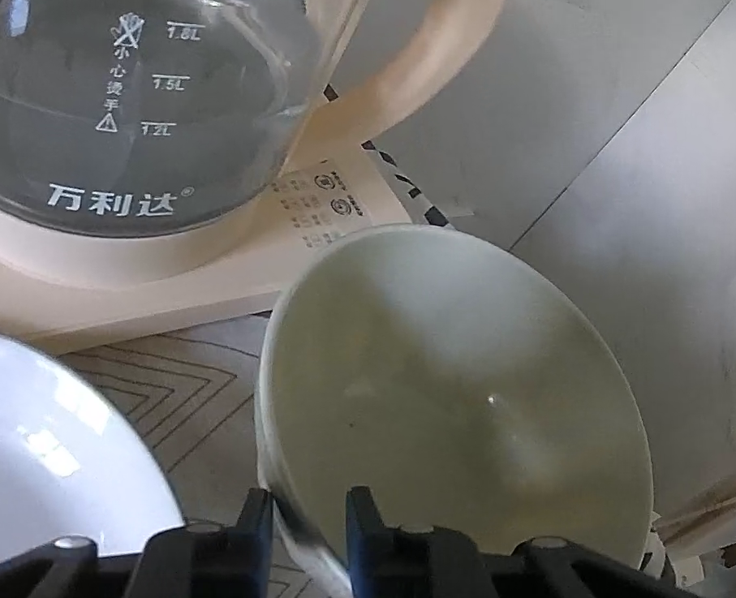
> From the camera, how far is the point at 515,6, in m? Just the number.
0.501
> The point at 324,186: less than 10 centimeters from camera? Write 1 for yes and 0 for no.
0
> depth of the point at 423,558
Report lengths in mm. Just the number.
101
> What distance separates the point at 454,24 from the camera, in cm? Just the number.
23.0
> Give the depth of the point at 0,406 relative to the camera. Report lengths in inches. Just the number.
6.8
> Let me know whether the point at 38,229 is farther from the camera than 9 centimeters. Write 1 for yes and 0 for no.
1
